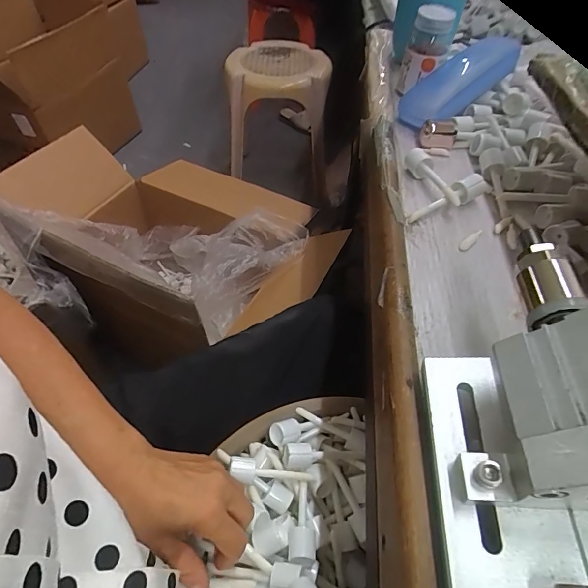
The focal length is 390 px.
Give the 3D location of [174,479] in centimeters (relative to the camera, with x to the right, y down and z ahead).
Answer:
(-8.3, 12.9, 27.1)

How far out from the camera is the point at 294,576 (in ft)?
0.903

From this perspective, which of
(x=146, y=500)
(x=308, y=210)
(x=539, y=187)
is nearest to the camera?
(x=146, y=500)

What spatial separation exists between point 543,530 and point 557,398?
61 mm

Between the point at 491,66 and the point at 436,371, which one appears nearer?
the point at 436,371

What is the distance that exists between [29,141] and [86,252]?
3.399 ft

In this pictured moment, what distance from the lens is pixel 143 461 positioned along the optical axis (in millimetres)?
273

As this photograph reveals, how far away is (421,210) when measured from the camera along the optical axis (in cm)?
32.9

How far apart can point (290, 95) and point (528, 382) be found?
1.215 m

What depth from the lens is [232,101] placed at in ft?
4.296

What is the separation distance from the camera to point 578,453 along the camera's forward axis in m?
0.142

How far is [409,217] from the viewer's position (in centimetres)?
32.9

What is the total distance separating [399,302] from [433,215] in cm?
11.1

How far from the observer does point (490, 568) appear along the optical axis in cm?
16.3

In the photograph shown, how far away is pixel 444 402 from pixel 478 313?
0.088 m

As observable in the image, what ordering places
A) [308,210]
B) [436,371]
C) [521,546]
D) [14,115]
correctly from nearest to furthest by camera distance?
[521,546] → [436,371] → [308,210] → [14,115]

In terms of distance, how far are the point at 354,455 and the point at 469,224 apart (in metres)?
0.228

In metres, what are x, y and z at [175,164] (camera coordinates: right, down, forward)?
(-0.355, -0.389, 1.176)

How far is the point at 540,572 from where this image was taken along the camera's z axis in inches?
6.32

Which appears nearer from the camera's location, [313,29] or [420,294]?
[420,294]

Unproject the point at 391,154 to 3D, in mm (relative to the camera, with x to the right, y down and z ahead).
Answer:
(92, -131, 368)

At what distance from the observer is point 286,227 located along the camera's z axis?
0.840 meters

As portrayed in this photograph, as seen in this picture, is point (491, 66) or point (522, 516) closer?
point (522, 516)
